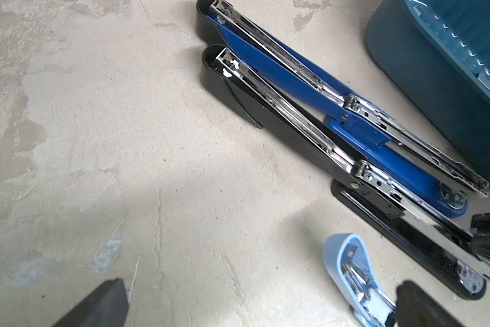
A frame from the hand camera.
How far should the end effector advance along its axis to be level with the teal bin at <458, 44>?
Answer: About 30.5 centimeters.
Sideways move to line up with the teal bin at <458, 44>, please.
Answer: Right by 25.9 centimeters.
